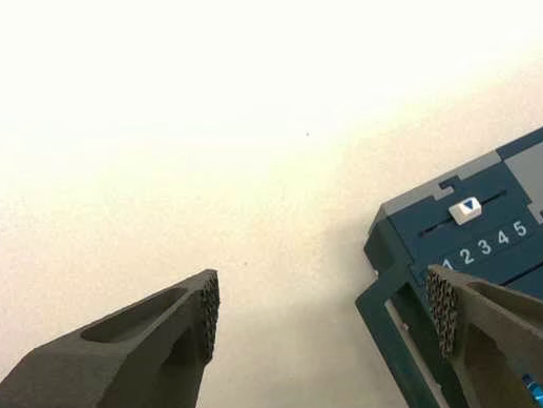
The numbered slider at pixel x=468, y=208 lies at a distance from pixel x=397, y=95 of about 0.19 m.
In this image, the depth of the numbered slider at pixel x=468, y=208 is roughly 0.31 m.
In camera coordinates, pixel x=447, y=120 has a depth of 0.45 m.
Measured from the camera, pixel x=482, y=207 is 0.32 m away.
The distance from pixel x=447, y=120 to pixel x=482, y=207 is 0.15 m.
